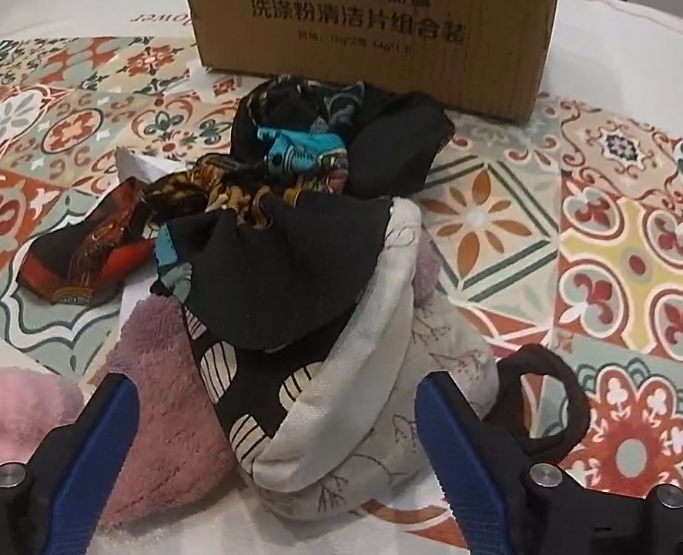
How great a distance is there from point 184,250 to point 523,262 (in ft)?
0.50

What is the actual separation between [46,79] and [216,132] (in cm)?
21.4

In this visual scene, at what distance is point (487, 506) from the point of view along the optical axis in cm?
7.5

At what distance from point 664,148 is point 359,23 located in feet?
0.73

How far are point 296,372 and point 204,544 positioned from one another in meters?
0.09

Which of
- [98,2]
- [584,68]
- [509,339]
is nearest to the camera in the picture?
[509,339]

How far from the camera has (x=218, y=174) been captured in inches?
7.20

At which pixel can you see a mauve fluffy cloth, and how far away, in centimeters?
(162, 408), 14.6 centimeters

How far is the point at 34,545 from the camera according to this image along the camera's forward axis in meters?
0.06

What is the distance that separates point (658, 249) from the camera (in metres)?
0.21

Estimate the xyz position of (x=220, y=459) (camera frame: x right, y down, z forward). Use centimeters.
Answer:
(-3.8, 6.0, 14.4)

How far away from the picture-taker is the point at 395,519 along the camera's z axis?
5.88 inches

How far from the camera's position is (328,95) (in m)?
0.21

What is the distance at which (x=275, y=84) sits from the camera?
204 millimetres

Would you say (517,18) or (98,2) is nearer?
(517,18)

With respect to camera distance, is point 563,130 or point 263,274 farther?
point 563,130

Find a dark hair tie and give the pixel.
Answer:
(539, 408)

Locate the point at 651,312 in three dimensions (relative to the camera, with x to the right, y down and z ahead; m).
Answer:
(0.151, 0.019, 0.193)

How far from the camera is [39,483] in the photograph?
66 millimetres
